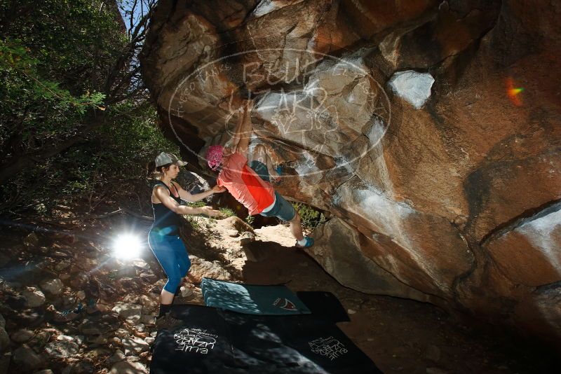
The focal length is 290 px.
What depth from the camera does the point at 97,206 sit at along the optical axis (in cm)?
634

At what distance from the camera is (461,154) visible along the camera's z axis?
3.54 meters

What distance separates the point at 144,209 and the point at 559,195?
23.6ft

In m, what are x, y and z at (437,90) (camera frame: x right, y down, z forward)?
(1.83, -1.12, 3.34)

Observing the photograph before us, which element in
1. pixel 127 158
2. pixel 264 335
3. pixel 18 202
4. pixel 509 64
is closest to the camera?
pixel 509 64

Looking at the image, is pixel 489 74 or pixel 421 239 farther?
pixel 421 239

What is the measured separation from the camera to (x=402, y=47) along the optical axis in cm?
366

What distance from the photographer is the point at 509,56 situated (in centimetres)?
274

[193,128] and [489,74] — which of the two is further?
[193,128]

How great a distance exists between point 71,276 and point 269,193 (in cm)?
327

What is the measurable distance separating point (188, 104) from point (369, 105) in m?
3.49

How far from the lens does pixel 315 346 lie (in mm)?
3877

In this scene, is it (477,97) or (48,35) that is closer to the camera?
(477,97)

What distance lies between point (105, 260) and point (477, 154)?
232 inches

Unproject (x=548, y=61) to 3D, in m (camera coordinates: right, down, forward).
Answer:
(2.42, -1.14, 2.60)

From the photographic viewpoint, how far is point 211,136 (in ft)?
21.6

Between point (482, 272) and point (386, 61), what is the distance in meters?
3.31

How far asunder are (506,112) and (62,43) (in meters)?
6.28

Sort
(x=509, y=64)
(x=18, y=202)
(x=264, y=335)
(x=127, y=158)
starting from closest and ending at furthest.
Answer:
1. (x=509, y=64)
2. (x=264, y=335)
3. (x=18, y=202)
4. (x=127, y=158)

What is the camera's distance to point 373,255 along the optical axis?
19.3ft

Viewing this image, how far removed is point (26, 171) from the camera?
4.95 metres

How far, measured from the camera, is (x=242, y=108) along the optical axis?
18.0ft

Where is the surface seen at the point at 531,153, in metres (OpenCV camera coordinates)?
(2.74, -0.36, 3.15)
